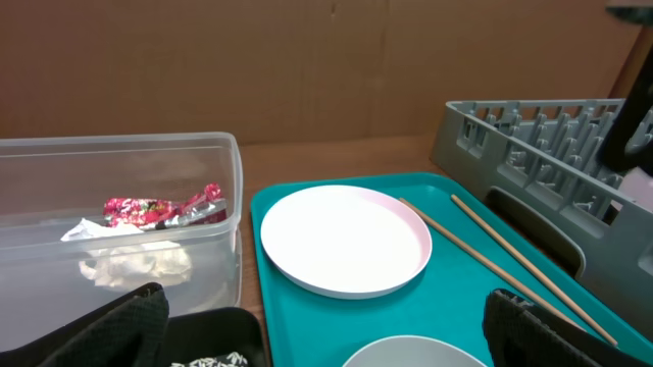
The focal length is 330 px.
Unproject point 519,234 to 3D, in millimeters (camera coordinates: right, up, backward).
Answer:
(246, -65, -422)

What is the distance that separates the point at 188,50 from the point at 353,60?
0.272 meters

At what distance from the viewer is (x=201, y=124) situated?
1.852ft

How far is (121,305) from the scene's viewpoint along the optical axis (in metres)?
0.076

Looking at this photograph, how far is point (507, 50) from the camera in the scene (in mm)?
672

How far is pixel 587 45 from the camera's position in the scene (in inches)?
28.63

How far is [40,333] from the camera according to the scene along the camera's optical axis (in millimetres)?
232

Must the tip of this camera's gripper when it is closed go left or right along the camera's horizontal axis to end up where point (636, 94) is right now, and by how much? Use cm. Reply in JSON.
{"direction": "right", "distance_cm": 16.5}

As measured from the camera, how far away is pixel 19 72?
0.459 metres

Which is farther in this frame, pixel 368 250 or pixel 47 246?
pixel 368 250

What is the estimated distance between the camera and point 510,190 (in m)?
0.437

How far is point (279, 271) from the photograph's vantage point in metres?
0.331

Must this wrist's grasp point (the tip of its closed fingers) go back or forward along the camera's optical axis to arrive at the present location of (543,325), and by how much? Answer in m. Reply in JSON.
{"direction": "back", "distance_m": 0.024}

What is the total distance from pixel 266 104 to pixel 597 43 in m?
0.748

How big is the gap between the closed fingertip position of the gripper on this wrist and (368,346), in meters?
0.144

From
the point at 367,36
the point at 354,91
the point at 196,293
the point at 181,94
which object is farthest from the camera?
the point at 354,91

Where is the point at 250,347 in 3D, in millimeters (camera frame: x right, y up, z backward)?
(-58, -122, -248)

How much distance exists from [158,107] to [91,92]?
93 millimetres

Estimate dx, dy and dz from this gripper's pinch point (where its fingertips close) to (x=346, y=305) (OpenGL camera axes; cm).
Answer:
(1.8, -7.7, -20.8)

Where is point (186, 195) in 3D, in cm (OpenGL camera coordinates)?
(-17.1, -1.3, -39.8)

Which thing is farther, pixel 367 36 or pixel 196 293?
pixel 367 36

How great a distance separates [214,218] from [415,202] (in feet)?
0.876

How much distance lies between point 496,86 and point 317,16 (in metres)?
0.422

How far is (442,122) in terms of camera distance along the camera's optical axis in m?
0.569

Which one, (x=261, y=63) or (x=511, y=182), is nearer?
(x=511, y=182)

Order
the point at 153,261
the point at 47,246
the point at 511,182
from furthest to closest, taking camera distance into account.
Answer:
the point at 511,182 → the point at 153,261 → the point at 47,246

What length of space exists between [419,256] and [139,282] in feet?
0.843
